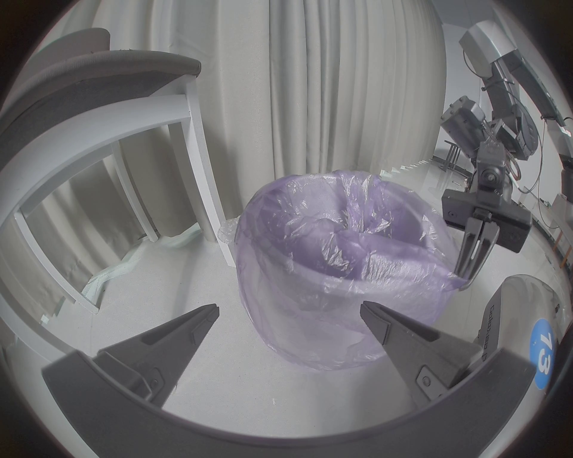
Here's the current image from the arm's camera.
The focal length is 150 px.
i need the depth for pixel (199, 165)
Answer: 0.233 m.
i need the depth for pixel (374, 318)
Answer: 0.071 m.
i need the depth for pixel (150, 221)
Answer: 0.441 m.
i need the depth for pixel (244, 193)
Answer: 0.494 m.
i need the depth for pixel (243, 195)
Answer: 0.499 m.
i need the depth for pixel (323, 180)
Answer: 0.270 m.
